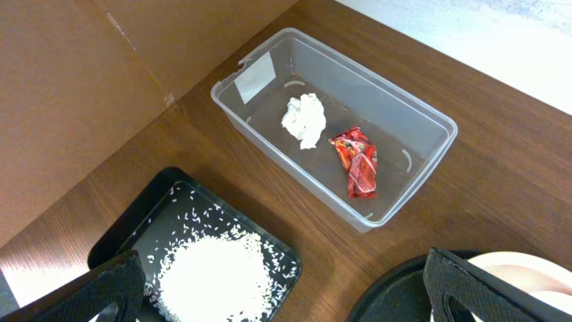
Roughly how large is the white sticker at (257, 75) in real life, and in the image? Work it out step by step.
Real span ≈ 7.8 cm
Edge pixels: (239, 92), (272, 63)
Span in pixels = sqrt((272 - 239)^2 + (92 - 63)^2) = 44 px
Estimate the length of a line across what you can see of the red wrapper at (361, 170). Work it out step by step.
Real span ≈ 11.3 cm
Edge pixels: (348, 130), (371, 198)
Span in pixels = sqrt((371 - 348)^2 + (198 - 130)^2) = 72 px
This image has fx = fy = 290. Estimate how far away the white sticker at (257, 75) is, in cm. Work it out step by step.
Distance from the camera = focal length * real span / span in pixels = 290 * 7.8 / 44 = 51.4 cm
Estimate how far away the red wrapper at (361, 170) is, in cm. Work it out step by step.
Distance from the camera = focal length * real span / span in pixels = 290 * 11.3 / 72 = 45.5 cm
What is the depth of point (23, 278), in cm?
44.8
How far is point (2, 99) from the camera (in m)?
0.35
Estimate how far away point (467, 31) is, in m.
0.50
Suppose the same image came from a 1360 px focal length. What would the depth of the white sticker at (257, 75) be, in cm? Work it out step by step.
Distance from the camera = focal length * real span / span in pixels = 1360 * 7.8 / 44 = 241.1 cm
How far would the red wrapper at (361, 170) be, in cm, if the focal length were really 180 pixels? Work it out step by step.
Distance from the camera = focal length * real span / span in pixels = 180 * 11.3 / 72 = 28.3 cm
